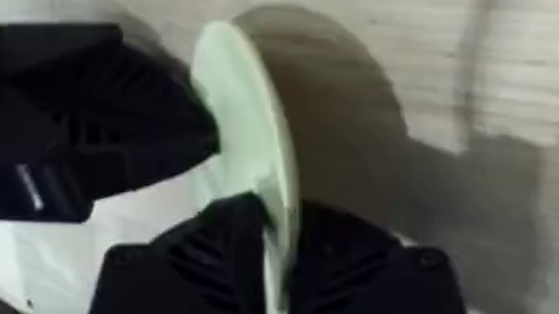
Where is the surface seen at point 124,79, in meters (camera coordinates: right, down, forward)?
(-0.065, -0.032, 0.243)

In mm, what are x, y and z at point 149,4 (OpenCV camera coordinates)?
(-57, -68, 260)

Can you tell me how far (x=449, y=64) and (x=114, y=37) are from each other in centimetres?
14.5

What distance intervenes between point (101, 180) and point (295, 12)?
0.095 meters

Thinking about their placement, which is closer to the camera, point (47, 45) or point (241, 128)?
point (241, 128)

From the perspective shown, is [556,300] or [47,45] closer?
[556,300]

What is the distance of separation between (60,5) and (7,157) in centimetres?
12.6

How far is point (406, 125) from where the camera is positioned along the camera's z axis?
203 mm

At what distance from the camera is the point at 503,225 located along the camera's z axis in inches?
7.63

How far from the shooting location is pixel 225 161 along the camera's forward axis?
0.766 feet

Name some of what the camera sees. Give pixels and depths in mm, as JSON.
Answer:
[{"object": "plate", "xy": [244, 116], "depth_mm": 210}]

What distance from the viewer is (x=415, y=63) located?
0.192 m

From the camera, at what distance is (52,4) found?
0.306 m

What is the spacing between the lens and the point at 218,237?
6.41 inches

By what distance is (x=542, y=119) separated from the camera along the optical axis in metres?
0.174

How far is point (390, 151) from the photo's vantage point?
211 millimetres

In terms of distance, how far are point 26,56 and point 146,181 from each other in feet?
0.240

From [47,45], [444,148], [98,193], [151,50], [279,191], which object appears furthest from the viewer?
[151,50]
